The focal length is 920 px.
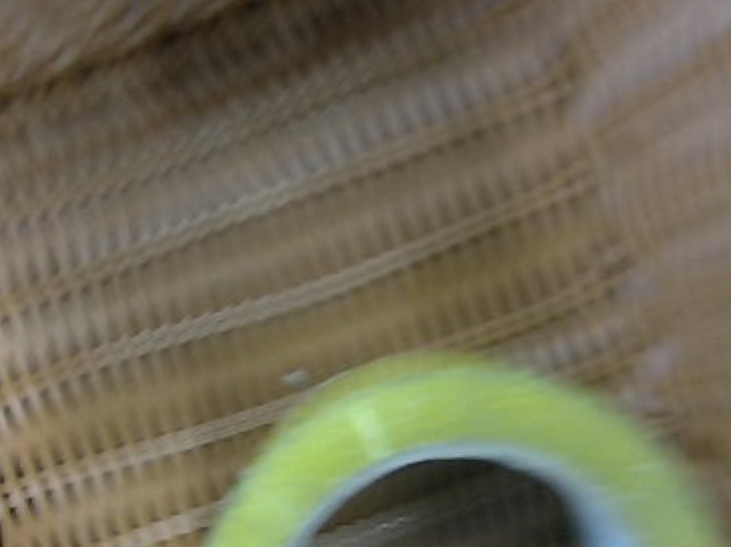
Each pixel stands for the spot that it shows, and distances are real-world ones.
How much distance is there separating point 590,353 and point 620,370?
1.1 centimetres

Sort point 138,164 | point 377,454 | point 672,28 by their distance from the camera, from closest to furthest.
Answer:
point 377,454 < point 672,28 < point 138,164

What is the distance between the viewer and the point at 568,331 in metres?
0.27

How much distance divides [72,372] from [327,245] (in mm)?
83

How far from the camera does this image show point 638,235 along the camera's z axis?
10.59 inches

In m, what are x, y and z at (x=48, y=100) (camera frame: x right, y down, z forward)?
(-0.091, -0.050, 0.264)

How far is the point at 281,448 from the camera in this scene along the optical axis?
0.715 ft

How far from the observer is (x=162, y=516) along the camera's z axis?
267mm

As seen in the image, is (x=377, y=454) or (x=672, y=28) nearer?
(x=377, y=454)

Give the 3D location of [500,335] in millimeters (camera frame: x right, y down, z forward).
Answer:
(39, 18, 271)

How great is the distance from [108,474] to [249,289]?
2.70 inches

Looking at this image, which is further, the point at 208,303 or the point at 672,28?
the point at 208,303

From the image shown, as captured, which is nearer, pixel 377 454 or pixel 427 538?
pixel 377 454

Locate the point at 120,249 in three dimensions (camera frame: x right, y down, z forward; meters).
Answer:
(-0.071, -0.007, 0.264)

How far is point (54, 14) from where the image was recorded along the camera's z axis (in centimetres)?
23.5

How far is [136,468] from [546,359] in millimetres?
125

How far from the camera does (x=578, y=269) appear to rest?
0.28 metres

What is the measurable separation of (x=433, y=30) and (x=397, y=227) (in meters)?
0.06

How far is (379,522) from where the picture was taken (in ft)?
0.90

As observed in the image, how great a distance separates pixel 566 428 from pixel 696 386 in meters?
0.07

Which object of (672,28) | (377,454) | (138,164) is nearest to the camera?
(377,454)

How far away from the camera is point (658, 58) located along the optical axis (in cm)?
24.6

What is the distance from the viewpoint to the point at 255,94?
264 mm
